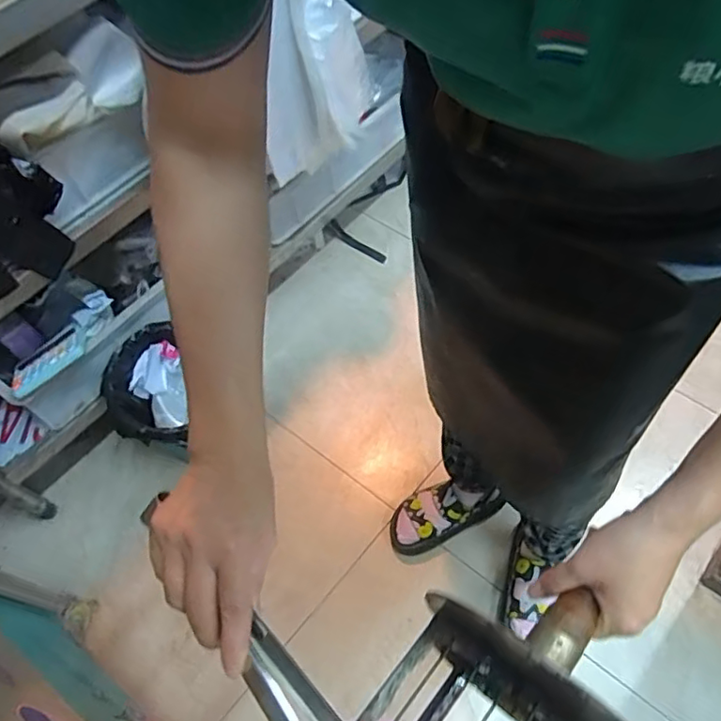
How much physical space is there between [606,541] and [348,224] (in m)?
1.296

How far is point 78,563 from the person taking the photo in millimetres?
1109

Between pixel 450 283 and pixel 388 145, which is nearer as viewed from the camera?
pixel 450 283

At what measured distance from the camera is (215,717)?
37.79 inches

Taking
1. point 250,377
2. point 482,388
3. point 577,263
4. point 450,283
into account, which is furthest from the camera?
point 482,388

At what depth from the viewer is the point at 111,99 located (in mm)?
906

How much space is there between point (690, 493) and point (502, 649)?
17.4 centimetres

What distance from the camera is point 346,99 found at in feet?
3.739

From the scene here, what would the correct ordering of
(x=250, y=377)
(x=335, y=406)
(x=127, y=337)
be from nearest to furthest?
(x=250, y=377), (x=127, y=337), (x=335, y=406)

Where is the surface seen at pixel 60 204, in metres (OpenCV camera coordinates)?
(-0.437, -0.220, 0.920)

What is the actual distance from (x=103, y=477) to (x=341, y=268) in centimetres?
74.6

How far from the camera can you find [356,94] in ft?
3.805

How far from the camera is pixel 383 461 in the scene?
1.215 m

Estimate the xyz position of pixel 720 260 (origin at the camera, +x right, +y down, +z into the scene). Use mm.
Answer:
(293, -78, 482)

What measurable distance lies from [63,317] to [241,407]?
0.850 meters

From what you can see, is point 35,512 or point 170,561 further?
point 35,512

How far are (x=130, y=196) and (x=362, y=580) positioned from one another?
0.783 metres

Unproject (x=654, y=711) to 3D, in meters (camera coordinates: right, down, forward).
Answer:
(0.528, 0.627, 0.948)

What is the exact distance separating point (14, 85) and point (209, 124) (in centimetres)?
64.4

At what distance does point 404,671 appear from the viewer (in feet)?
1.338

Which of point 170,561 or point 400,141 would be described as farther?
point 400,141

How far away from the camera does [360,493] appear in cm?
118.1

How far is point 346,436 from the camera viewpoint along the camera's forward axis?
4.140ft
